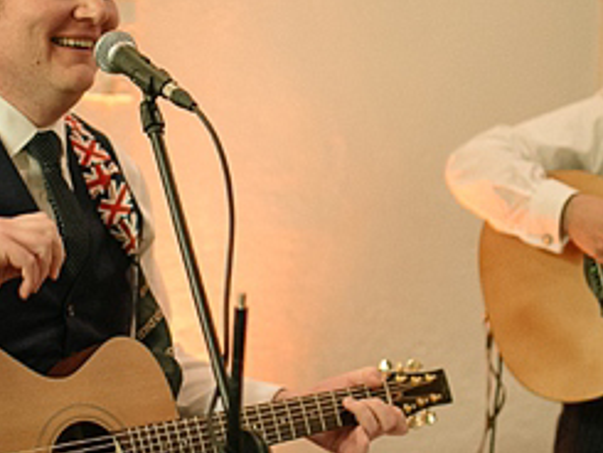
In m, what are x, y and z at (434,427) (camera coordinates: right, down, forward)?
(0.42, 0.64, 4.22)

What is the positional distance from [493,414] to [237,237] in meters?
0.94

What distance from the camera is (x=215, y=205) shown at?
372cm

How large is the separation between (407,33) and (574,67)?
2.28 ft

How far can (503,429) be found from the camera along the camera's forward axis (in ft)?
14.3

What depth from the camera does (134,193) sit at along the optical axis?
269 centimetres

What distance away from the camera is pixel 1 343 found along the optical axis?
7.58ft

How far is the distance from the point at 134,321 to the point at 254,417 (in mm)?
351

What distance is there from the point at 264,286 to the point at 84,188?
134 cm

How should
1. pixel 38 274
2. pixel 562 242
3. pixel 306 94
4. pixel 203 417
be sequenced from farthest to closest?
pixel 306 94
pixel 562 242
pixel 203 417
pixel 38 274

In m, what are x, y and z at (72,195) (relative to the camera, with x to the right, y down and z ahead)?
(-0.44, -0.06, 2.50)

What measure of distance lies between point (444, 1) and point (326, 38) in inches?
18.0

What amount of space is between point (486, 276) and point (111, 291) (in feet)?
4.11

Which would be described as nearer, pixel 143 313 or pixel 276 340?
pixel 143 313

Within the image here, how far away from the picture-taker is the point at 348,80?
13.0ft

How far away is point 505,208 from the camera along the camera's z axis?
3338mm

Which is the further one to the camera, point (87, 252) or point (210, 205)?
point (210, 205)

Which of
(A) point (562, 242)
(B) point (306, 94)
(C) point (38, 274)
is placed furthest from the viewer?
(B) point (306, 94)

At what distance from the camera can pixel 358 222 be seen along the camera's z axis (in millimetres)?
4023

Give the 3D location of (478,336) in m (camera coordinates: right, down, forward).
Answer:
(0.57, 0.35, 4.27)

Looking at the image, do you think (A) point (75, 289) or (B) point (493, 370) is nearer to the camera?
(A) point (75, 289)

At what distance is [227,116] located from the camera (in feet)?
12.3

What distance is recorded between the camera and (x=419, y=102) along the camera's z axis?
13.5 ft
